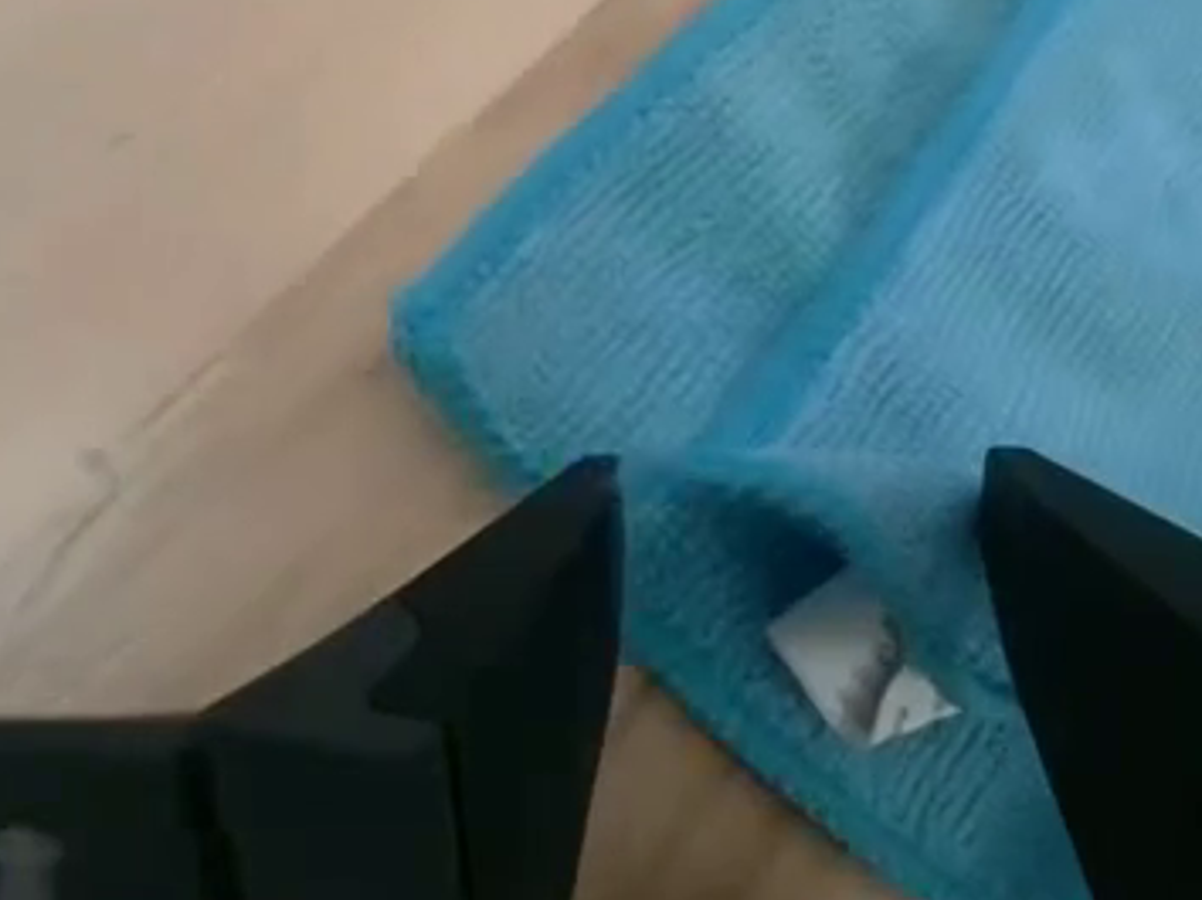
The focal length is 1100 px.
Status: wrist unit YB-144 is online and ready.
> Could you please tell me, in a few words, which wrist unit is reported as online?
Wrist unit YB-144
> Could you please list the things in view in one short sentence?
A blue cloth with a small white tag lies on a wooden surface, between two dark gripper fingers.
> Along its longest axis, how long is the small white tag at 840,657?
~1.8 cm
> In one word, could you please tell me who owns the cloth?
Unknown
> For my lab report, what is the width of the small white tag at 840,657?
~1.1 cm
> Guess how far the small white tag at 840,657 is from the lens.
~11.7 cm
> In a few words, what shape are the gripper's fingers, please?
Tapered, narrowing towards the tips
